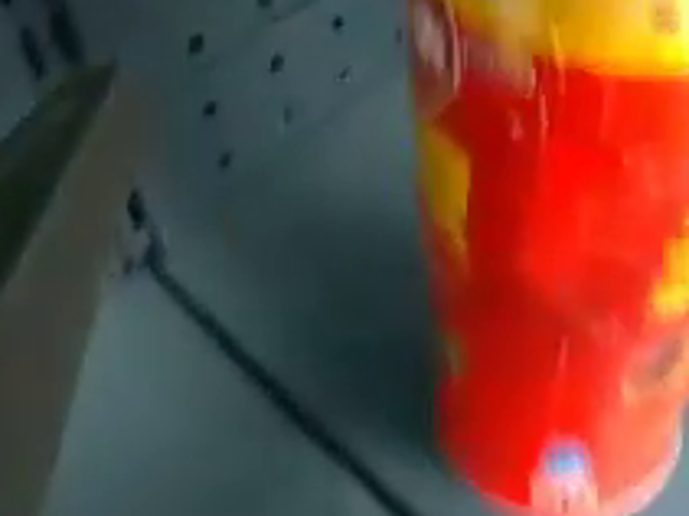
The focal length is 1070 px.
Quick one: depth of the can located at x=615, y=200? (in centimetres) About 15.8 centimetres
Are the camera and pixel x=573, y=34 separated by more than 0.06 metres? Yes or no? Yes
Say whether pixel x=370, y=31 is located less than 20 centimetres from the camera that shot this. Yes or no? No
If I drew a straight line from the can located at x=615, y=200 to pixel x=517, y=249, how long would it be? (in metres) About 0.024 metres
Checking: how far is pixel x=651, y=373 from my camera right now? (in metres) About 0.208 metres
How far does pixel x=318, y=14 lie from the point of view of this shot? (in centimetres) About 32.6 centimetres
